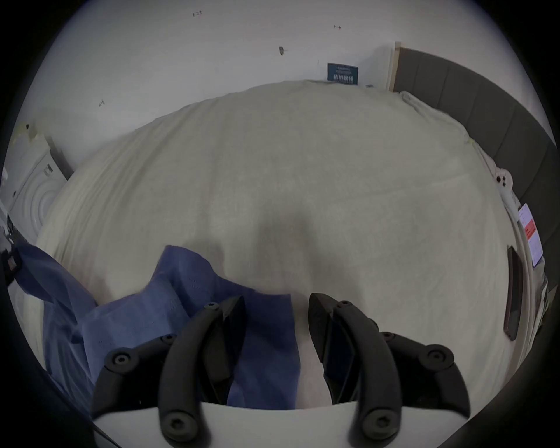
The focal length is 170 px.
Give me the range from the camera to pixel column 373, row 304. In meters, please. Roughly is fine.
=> 0.09 m
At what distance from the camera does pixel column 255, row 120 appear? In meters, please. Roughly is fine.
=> 0.24 m
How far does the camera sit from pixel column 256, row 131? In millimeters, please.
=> 210 mm
